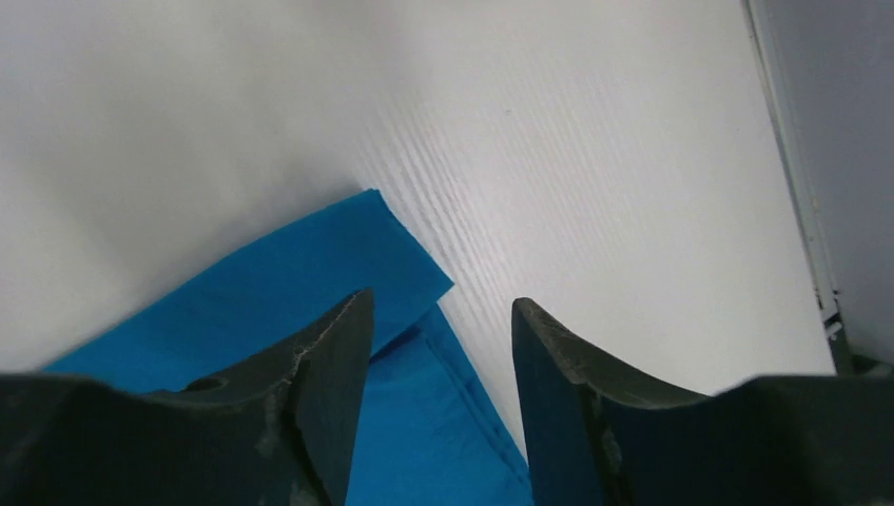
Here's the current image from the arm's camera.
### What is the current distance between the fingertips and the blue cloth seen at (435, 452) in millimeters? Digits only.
115

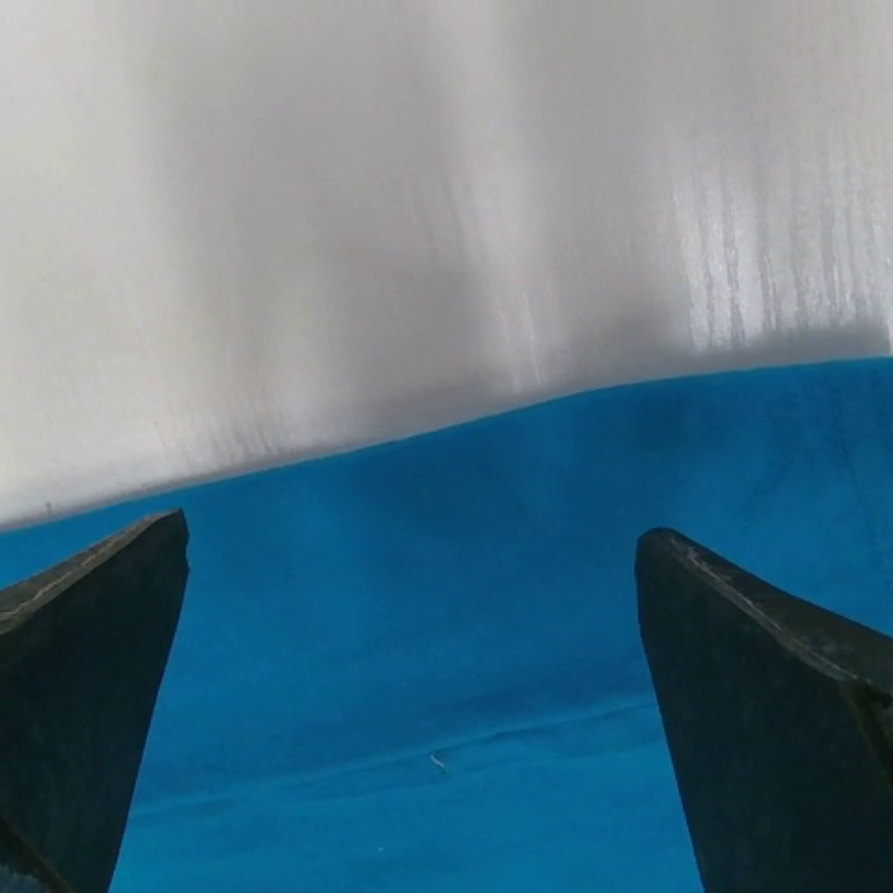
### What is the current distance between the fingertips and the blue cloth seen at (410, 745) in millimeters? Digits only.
76

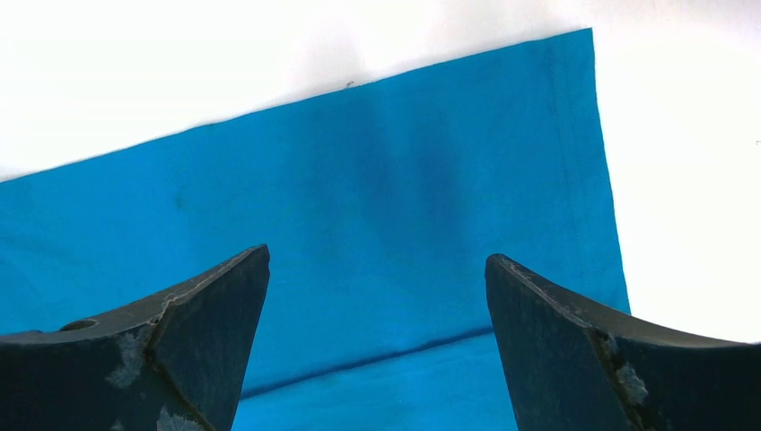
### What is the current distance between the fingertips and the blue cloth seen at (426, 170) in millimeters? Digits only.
83

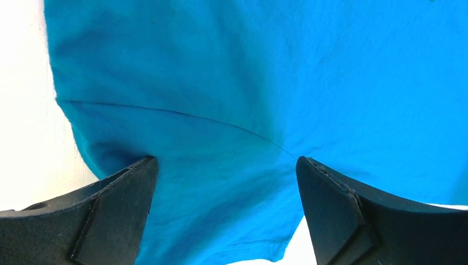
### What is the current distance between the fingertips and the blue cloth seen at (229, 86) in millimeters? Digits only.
48

